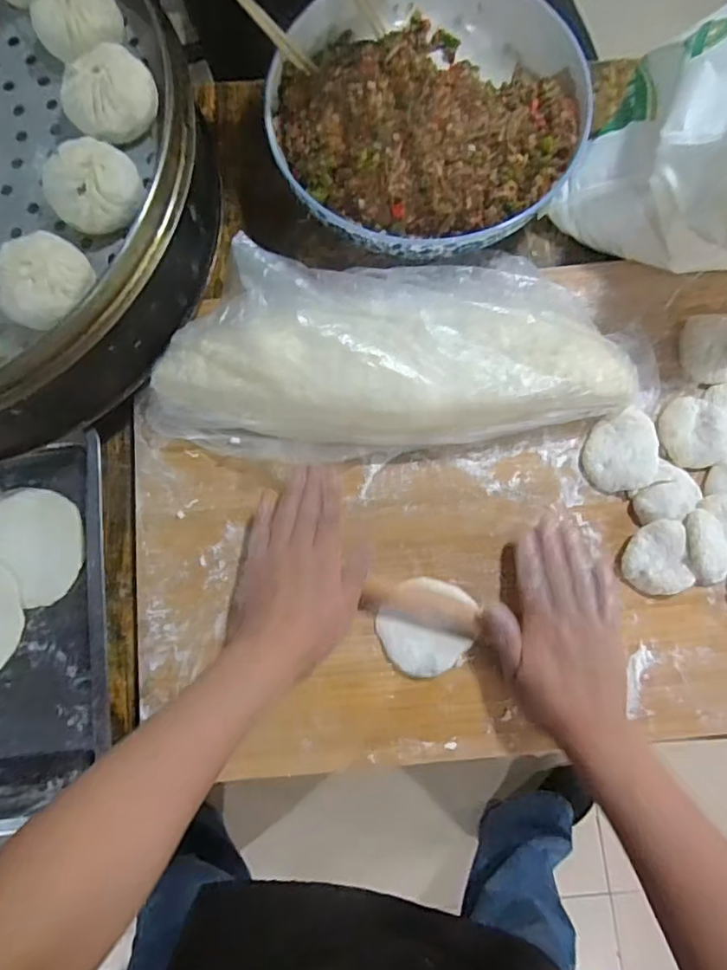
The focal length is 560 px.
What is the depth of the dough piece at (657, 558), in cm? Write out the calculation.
Edges: (658, 520), (657, 597)
True size ~ 6.7 cm
Size in the image = sqrt((658 - 657)**2 + (597 - 520)**2) = 77 px
Depth = focal length * true size / size in the image = 560 * 6.7 / 77 = 48.7 cm
